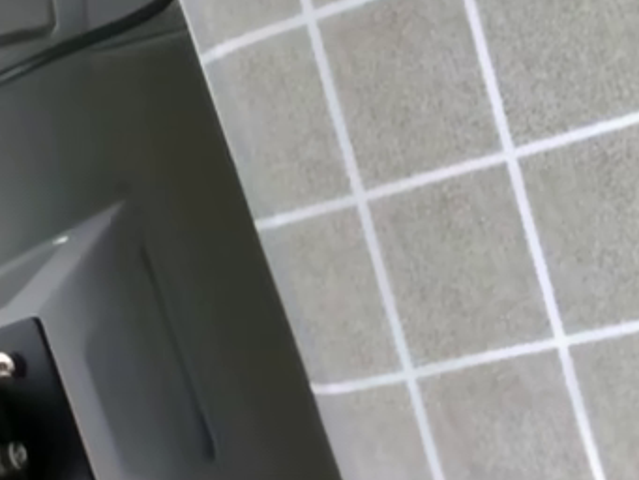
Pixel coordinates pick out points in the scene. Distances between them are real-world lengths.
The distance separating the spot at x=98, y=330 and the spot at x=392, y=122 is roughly 5.7 in.
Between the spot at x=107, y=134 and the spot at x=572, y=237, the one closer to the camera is the spot at x=572, y=237.
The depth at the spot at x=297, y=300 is 12.5 in.
